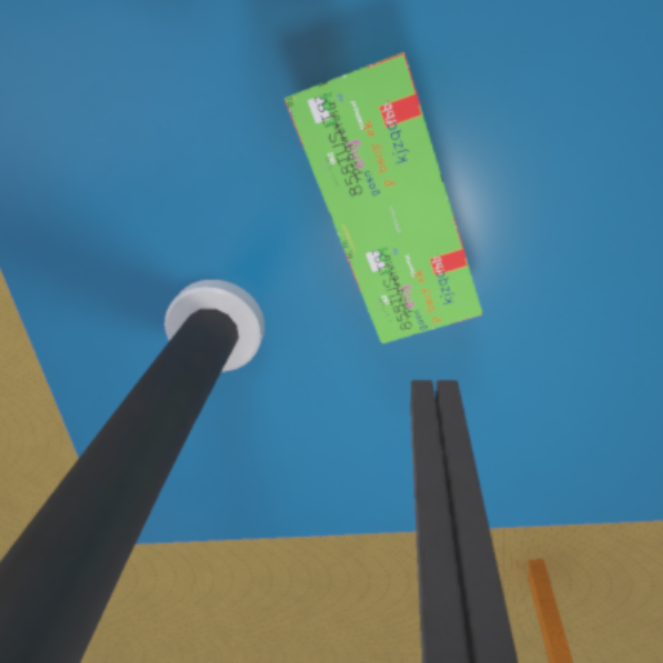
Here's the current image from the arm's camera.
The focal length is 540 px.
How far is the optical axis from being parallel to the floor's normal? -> 29 degrees
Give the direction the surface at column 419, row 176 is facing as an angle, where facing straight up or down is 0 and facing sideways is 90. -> 0 degrees
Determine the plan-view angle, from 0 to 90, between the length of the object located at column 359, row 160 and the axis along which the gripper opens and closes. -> 71 degrees
